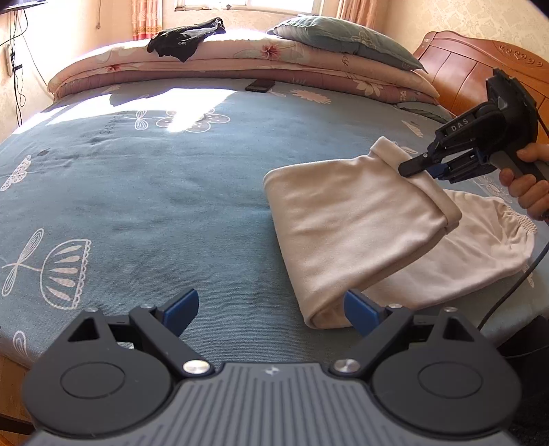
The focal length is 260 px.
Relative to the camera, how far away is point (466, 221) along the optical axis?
398 millimetres

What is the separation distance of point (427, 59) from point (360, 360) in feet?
6.51

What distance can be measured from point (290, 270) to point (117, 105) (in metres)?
0.73

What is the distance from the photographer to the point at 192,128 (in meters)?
0.51

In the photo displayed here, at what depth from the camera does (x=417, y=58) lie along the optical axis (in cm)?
130.5

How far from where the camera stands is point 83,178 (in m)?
0.36

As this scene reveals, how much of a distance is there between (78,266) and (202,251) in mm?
164

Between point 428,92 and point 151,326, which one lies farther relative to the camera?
point 428,92

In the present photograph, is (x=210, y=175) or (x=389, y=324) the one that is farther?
(x=210, y=175)

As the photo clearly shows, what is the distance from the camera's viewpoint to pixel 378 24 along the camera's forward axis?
5.716ft

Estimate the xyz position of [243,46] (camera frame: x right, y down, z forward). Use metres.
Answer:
(-0.111, -0.728, 0.808)

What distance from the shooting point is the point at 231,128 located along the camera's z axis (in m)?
0.53

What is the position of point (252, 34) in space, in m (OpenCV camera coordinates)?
(-0.083, -0.832, 0.842)

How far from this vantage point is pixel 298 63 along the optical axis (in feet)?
2.92

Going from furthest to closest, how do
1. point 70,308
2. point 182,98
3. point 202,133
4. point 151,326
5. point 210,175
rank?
point 182,98
point 202,133
point 210,175
point 70,308
point 151,326

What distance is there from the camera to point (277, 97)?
2.427 ft

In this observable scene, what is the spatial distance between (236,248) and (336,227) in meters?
0.12

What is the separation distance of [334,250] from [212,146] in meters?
0.34

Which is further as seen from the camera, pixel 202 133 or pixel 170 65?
pixel 170 65

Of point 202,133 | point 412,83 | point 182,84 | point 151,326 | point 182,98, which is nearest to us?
point 151,326

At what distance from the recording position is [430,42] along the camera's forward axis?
117.6 cm

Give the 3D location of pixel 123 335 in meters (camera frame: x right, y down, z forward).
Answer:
(-0.056, 0.039, 0.079)

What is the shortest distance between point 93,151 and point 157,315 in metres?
0.49
